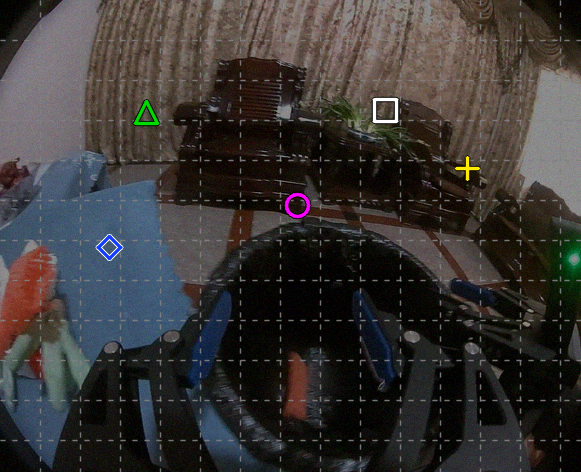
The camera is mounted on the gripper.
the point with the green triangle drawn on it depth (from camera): 5.0ft
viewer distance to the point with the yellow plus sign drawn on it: 5.2ft
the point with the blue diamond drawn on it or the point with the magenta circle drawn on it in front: The point with the blue diamond drawn on it
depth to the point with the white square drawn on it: 5.6ft
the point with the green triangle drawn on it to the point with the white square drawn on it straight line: 7.4ft
